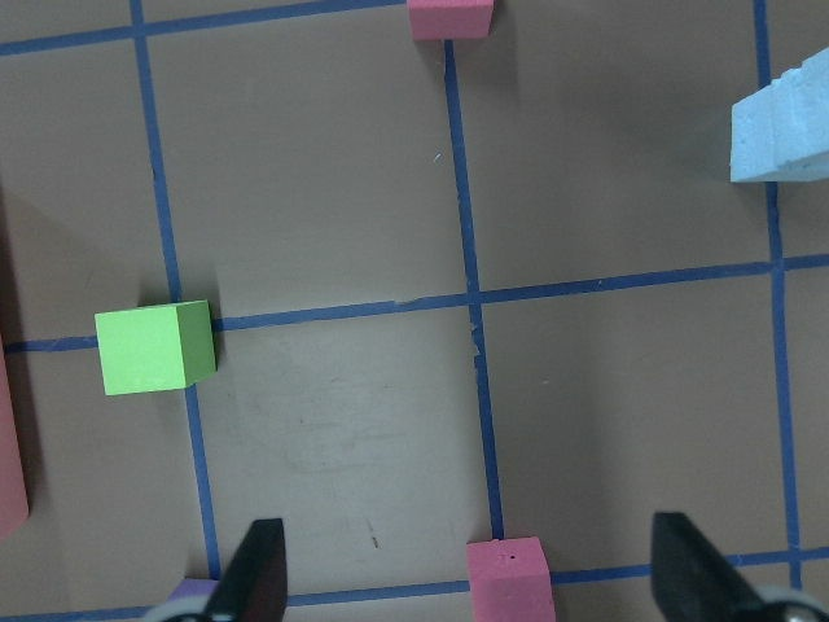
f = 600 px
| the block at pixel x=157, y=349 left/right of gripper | left |
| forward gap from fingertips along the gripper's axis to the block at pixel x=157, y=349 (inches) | 11 |
